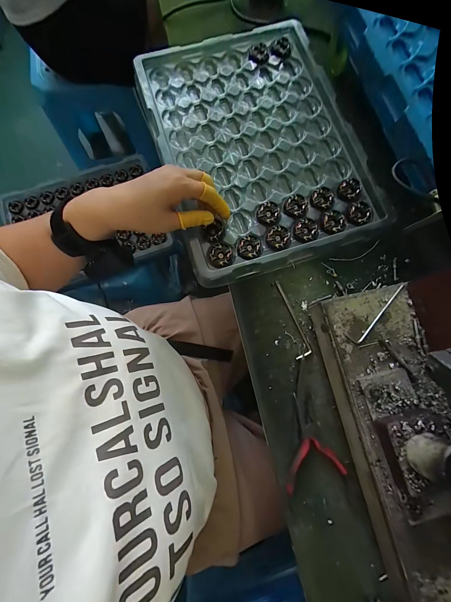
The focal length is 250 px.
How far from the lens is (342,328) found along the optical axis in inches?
10.80

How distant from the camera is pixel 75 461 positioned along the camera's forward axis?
173 millimetres

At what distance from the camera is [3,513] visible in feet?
0.45

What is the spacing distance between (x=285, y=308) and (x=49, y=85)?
1134mm

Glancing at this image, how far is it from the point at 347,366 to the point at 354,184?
0.808ft

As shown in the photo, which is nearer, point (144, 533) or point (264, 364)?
point (144, 533)

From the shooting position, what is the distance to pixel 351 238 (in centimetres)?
33.2

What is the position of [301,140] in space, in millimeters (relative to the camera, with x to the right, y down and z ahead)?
(111, -234, 370)

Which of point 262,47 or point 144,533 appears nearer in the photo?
point 144,533

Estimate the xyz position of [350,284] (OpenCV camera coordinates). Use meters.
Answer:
(0.165, -0.022, 0.333)

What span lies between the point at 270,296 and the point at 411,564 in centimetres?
28.7

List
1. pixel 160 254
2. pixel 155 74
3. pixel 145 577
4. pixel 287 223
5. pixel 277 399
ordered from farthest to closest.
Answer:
pixel 160 254 → pixel 155 74 → pixel 287 223 → pixel 277 399 → pixel 145 577

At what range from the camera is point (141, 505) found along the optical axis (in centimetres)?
18.6

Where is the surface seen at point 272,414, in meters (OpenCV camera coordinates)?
(0.058, 0.139, 0.308)

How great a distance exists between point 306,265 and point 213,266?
126 mm

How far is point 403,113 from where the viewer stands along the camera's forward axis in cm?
29.7

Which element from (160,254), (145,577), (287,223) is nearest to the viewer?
(145,577)

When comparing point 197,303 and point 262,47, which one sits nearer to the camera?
point 262,47

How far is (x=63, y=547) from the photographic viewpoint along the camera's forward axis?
0.492 feet

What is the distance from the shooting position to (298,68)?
0.39m

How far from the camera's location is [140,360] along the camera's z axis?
24.3 centimetres

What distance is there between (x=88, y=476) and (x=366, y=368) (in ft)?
0.86

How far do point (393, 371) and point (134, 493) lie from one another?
259 millimetres
